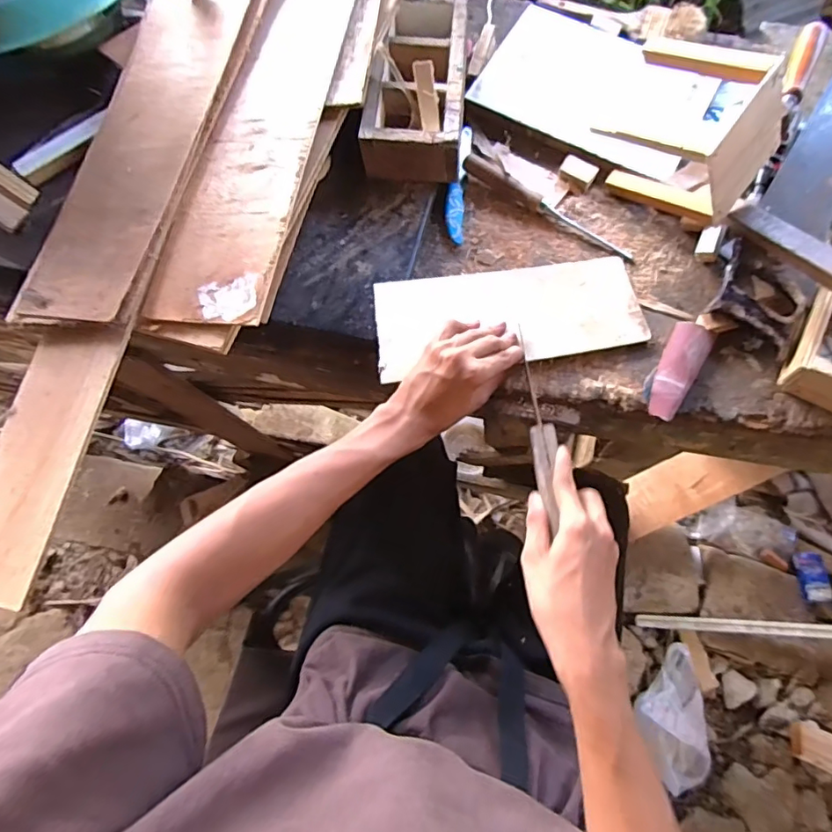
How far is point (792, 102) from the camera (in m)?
0.605
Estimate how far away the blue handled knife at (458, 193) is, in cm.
63.8
